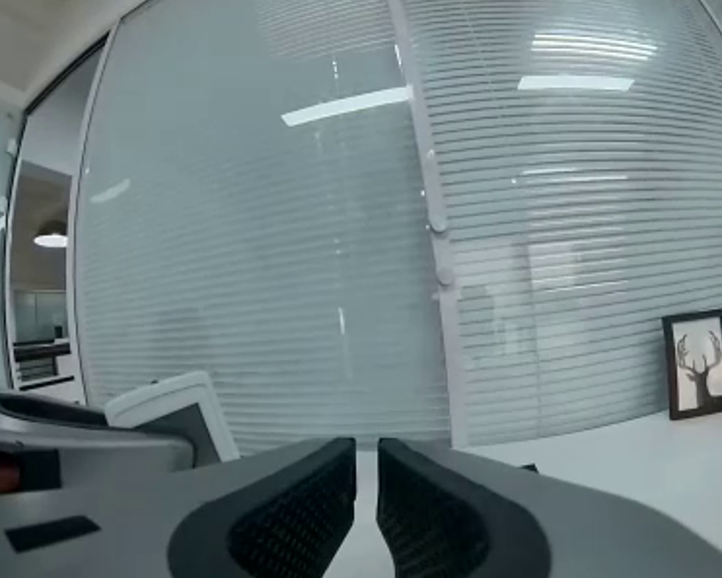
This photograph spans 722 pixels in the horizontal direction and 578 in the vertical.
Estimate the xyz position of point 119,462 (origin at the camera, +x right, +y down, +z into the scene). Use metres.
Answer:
(-0.091, 0.064, 0.082)

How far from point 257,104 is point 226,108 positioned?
97mm

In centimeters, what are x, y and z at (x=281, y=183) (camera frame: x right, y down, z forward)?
(-17.6, -23.3, 62.1)

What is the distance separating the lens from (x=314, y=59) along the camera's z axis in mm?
623

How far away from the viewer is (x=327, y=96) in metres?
0.609

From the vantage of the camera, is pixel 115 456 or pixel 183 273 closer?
pixel 115 456

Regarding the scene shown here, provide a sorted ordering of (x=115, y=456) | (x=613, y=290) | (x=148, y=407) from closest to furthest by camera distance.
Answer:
1. (x=115, y=456)
2. (x=148, y=407)
3. (x=613, y=290)

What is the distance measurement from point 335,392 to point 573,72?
885mm

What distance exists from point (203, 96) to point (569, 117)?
0.916 m

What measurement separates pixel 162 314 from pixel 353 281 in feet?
1.694

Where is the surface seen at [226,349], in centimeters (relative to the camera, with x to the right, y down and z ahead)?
(-30.8, 13.7, 63.2)

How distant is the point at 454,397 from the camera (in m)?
0.508

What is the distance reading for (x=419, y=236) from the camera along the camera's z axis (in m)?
0.553

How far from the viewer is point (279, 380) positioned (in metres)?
0.600

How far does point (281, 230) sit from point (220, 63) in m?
0.578

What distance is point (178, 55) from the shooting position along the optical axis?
0.732 metres

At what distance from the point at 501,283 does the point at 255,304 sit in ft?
1.652

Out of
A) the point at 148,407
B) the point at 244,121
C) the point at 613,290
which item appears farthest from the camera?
the point at 244,121

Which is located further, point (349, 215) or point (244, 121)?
point (244, 121)

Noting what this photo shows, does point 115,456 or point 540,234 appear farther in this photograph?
point 540,234

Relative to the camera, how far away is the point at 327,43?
0.618 meters

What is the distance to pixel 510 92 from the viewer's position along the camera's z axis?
0.526 meters

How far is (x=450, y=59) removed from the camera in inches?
21.83
